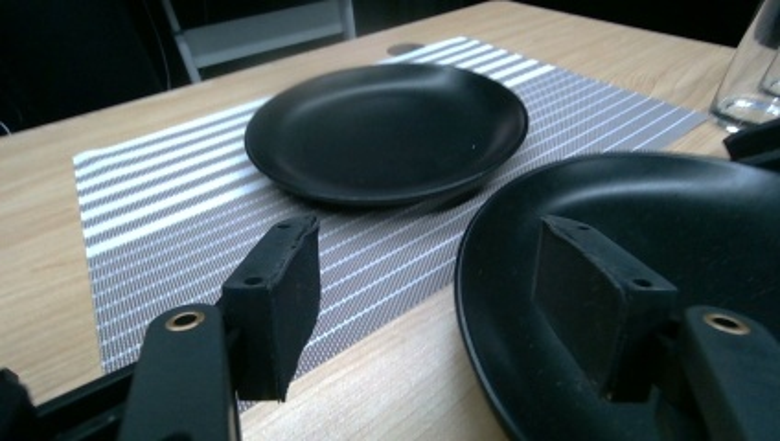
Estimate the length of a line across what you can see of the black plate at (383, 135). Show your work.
Physical span ~ 19.9 cm
Edges: (247, 147), (524, 122)
Span in the image = sqrt((524 - 247)**2 + (147 - 122)**2) = 278 px
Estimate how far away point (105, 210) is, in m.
0.28
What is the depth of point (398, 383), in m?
0.18
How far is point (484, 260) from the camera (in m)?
0.18
